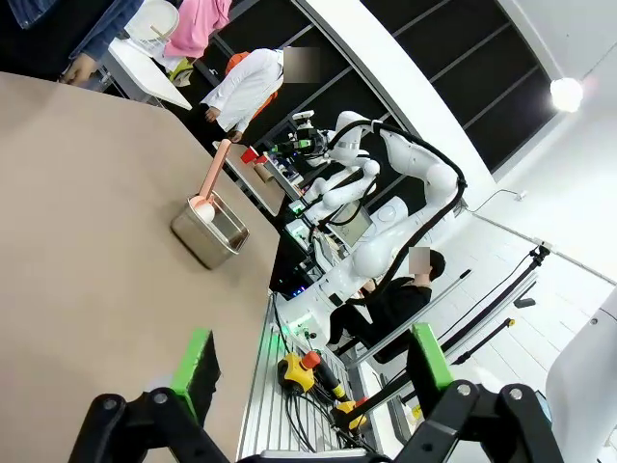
Question: Camera distance of pixel 240,359, in m?
Answer: 0.5 meters.

Question: Is it more than 4 meters from the camera to pixel 165,57? Answer yes or no.
Answer: No.

Question: Roughly how far is pixel 549,15 from pixel 159,333 in the actual scene, in m?
Answer: 4.8 meters.

Question: Does pixel 549,15 appear closer to the camera than pixel 130,169 in this picture? Answer yes or no.
Answer: No.

Question: Give an estimate of the distance between pixel 319,219 and pixel 165,57. In m, please.
Answer: 1.6 meters.

Question: Pixel 319,219 or pixel 159,333, which one's closer?
Answer: Pixel 159,333.

